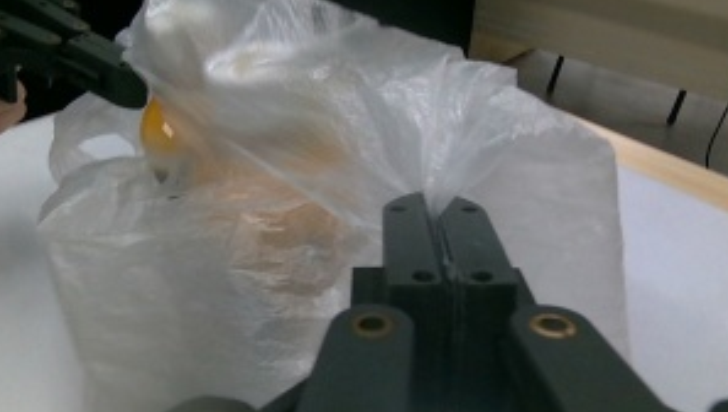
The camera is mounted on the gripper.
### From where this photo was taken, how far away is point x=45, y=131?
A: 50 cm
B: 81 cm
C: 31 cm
A: 50 cm

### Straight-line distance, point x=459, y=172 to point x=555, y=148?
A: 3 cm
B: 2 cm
A: 3 cm

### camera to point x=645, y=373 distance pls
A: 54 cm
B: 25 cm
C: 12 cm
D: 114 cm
B: 25 cm

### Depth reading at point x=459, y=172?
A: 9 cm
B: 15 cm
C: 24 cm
B: 15 cm

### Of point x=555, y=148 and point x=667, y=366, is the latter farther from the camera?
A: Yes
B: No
A: Yes

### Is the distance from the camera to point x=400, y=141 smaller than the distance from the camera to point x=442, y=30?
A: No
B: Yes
B: Yes

